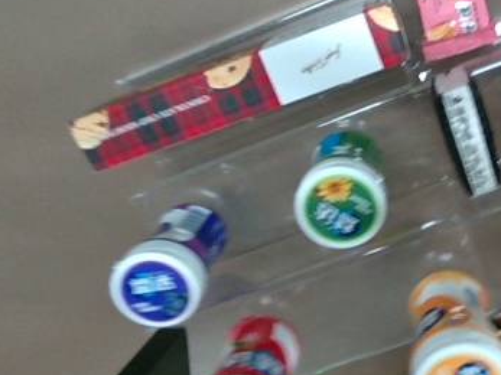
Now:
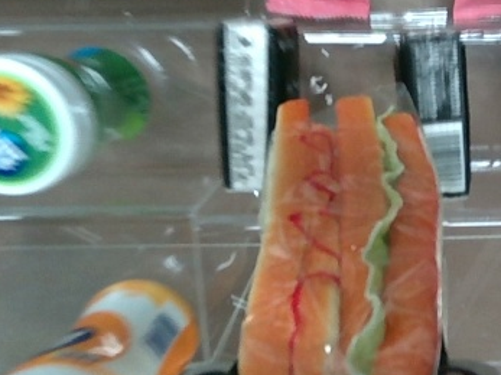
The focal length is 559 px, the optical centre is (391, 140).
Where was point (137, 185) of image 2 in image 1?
hidden
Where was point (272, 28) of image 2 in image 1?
[471, 84]
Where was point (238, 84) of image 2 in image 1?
[460, 128]
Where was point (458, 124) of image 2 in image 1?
out of view
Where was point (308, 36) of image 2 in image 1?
[474, 72]
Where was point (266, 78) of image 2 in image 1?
[476, 117]
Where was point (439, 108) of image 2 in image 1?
out of view
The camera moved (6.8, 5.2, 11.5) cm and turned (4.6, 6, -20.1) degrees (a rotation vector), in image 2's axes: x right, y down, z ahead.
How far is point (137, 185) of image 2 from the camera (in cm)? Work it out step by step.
Same point in image 1: hidden, so can't triangulate
Depth ≈ 37.2 cm
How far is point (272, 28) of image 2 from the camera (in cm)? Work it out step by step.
Same point in image 1: (471, 84)
Lens distortion: small
Without the rotation = (471, 84) rotated by (-4.6, -6, 20.1) degrees = (419, 149)
Parallax in x = 419 - 272 = 147 px
Pixels from centre = 419 - 391 = 28 px
Depth = (focal length * move right - pixels from centre * move ahead) / parallax = (559 * 6.8 - 28 * 11.5) / 147 = (3801.2 - 322) / 147 = 3479.2 / 147 = 23.7 cm
